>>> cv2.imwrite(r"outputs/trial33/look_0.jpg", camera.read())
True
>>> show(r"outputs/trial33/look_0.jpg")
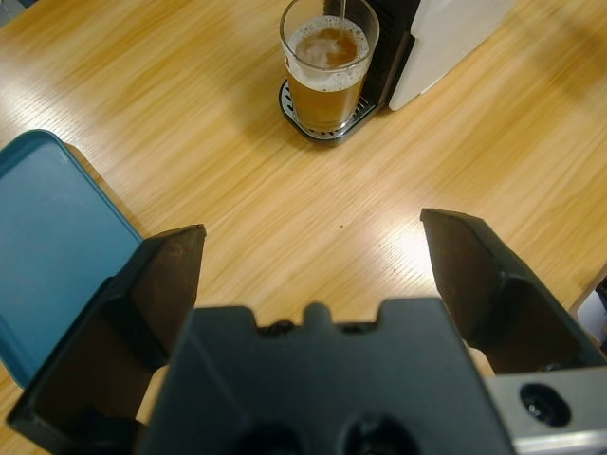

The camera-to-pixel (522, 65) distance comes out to 32.6 centimetres.
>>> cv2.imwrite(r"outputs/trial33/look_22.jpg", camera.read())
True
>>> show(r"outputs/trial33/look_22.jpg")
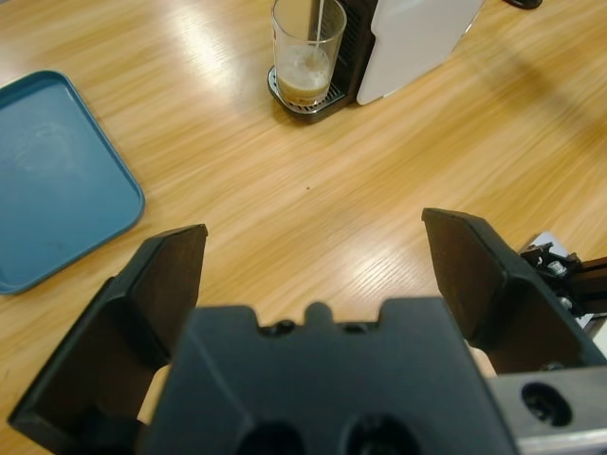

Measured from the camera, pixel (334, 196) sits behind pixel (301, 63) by 5.8 centimetres.
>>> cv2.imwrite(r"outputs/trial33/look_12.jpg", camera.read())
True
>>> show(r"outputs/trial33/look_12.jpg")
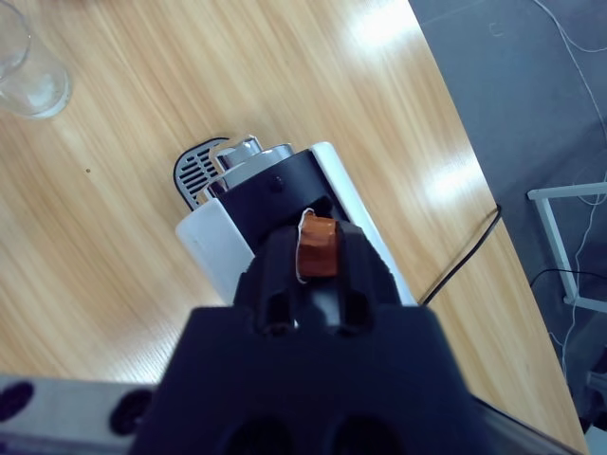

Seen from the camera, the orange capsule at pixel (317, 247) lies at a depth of 11.0 centimetres.
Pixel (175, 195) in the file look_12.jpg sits 31.2 centimetres from the camera.
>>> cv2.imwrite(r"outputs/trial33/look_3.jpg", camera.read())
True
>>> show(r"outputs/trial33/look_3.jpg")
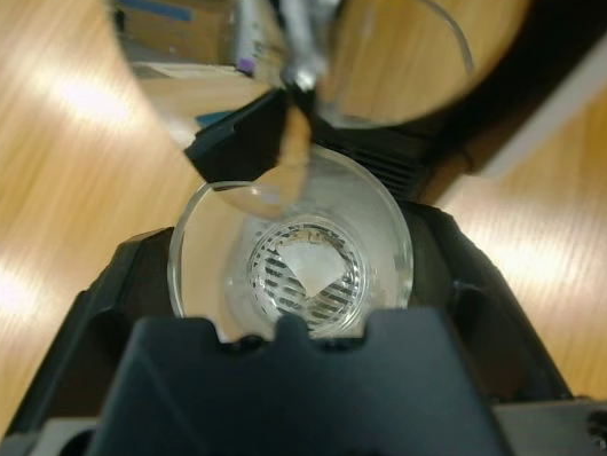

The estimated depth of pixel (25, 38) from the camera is 27.6 centimetres.
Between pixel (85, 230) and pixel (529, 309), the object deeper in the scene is pixel (85, 230).
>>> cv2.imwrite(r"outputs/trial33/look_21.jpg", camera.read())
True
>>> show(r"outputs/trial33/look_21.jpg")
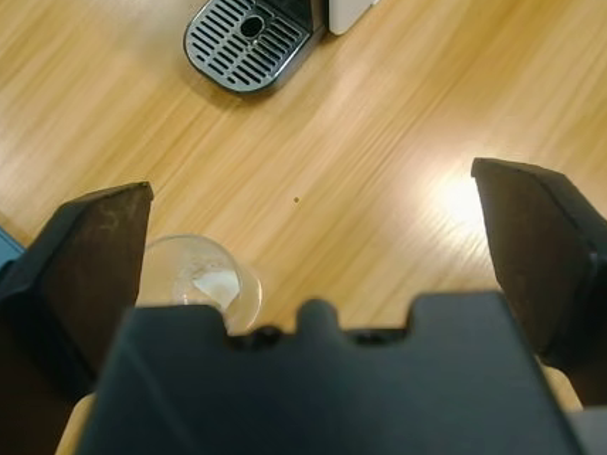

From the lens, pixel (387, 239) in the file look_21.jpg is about 31.9 centimetres away.
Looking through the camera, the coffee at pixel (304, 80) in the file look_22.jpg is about 30.3 centimetres away.
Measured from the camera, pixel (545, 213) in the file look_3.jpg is 20.2 centimetres away.
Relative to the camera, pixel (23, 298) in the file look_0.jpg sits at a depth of 27.3 centimetres.
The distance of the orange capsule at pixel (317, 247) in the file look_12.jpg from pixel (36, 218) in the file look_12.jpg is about 31.8 centimetres.
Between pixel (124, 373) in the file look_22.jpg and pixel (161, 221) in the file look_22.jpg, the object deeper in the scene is pixel (161, 221) in the file look_22.jpg.
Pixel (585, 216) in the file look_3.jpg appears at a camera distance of 20.0 centimetres.
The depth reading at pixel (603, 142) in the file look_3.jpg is 20.9 centimetres.
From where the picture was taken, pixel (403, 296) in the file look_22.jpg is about 31.9 centimetres away.
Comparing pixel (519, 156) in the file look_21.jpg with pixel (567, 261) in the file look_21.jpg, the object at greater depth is pixel (519, 156) in the file look_21.jpg.
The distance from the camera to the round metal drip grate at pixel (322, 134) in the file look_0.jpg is 28.2 centimetres.
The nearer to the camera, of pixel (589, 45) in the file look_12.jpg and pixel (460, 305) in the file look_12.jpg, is pixel (460, 305) in the file look_12.jpg.
